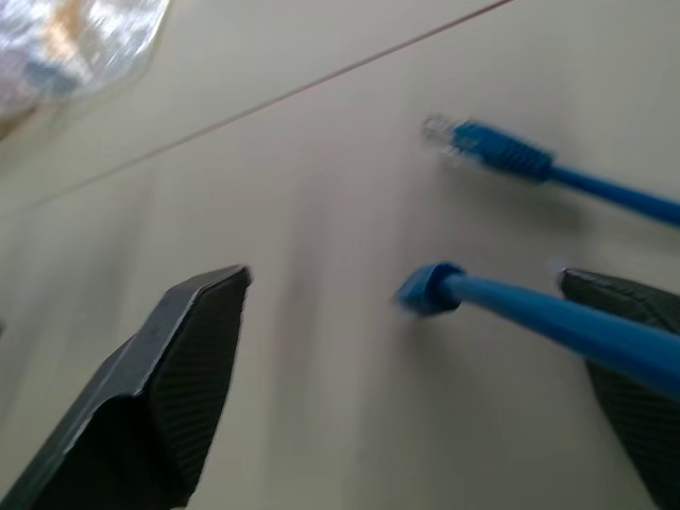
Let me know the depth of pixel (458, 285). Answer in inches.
3 in
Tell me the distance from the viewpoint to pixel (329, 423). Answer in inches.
4 in
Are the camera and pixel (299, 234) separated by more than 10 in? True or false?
false
